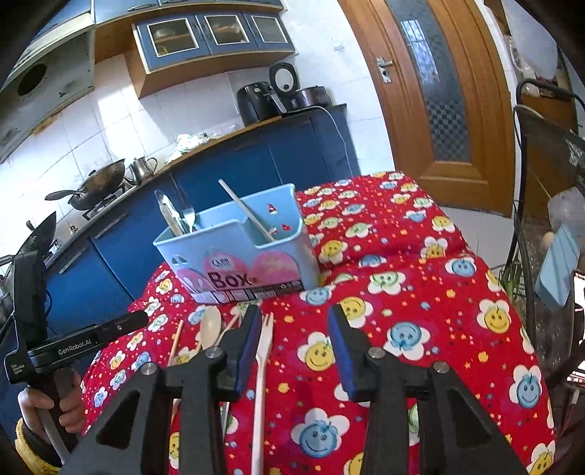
**the depth at the spot at (x=240, y=242)?
(A) 15.9 cm
(B) 22.5 cm**
(B) 22.5 cm

**Is the spot at (x=160, y=317) nearer than 50 cm to the camera or not?
(A) Yes
(B) No**
(A) Yes

**Which is the far one, the spot at (x=282, y=233) or the spot at (x=170, y=370)?
(A) the spot at (x=282, y=233)
(B) the spot at (x=170, y=370)**
(A) the spot at (x=282, y=233)

**Depth estimate for the spot at (x=207, y=299), please.
(A) 11.6 cm
(B) 18.5 cm
(C) 29.5 cm**
(C) 29.5 cm

**Depth-wise, which is further back, the spot at (x=183, y=267) or the spot at (x=460, y=318)?
(A) the spot at (x=460, y=318)
(B) the spot at (x=183, y=267)**
(B) the spot at (x=183, y=267)

